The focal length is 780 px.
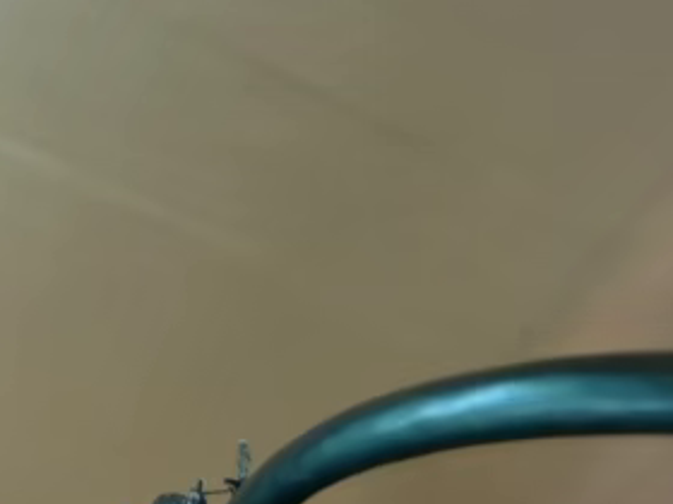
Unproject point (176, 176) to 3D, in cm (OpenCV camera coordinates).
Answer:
(-11.5, -5.4, 54.7)

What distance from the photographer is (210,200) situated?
56.1 centimetres

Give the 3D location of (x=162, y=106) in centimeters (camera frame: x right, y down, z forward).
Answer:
(-11.8, -9.8, 51.2)

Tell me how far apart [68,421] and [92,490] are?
10.6cm

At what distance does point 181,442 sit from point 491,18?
46.6 centimetres

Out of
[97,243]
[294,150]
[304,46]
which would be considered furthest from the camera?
[97,243]

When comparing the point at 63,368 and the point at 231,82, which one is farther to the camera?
the point at 63,368

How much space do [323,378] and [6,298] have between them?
27.6cm

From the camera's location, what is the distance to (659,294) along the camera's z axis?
548 millimetres

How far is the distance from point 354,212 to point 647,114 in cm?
20.4

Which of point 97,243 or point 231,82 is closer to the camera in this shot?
point 231,82

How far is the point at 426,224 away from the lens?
22.92 inches

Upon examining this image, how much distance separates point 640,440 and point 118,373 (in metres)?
0.410

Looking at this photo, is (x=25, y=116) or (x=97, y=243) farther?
(x=97, y=243)

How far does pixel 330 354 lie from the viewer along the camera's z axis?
0.658 meters

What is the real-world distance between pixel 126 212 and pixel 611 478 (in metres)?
0.378

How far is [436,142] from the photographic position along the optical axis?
21.36 inches

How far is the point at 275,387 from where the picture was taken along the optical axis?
2.233ft

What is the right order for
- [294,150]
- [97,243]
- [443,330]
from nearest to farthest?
[294,150]
[97,243]
[443,330]

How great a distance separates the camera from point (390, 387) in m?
0.684

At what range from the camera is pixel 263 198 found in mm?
561

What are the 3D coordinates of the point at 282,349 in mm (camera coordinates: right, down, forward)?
(-47, 81, 653)

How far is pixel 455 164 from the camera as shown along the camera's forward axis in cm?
55.4
